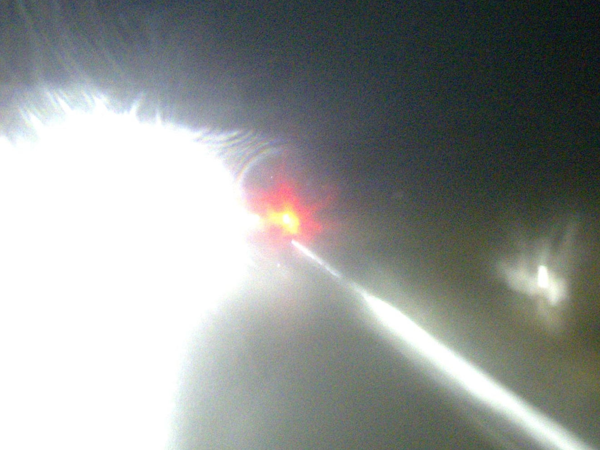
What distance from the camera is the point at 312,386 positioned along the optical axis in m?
11.8

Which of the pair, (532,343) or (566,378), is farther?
(532,343)

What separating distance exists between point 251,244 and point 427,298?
9825 millimetres

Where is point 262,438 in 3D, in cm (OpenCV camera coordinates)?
(-23, 130, 953)

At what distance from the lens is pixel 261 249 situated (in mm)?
27278

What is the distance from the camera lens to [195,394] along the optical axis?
1160 cm

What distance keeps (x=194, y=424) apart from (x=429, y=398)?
75.3 inches

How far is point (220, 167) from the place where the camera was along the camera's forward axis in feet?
89.6

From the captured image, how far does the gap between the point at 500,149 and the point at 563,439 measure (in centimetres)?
2675

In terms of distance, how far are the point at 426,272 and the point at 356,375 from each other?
8.72m

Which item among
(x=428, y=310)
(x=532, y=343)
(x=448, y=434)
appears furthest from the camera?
(x=428, y=310)

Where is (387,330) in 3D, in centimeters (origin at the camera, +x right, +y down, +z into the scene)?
(93, 112, 1661)

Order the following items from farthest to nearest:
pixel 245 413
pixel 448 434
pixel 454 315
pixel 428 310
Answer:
pixel 428 310 > pixel 454 315 > pixel 245 413 > pixel 448 434

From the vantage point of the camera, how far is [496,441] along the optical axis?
935cm

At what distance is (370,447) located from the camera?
913 cm

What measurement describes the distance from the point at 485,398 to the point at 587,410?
5.66 ft

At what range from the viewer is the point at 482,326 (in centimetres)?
1378

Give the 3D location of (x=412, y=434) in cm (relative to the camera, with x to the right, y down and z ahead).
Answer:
(70, 130, 974)

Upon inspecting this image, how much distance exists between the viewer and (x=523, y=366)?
40.1 ft

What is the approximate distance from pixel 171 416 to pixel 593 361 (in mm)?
2829

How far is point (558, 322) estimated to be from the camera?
41.2 feet

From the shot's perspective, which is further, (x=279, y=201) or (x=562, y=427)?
(x=279, y=201)

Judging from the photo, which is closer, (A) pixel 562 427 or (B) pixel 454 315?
(A) pixel 562 427
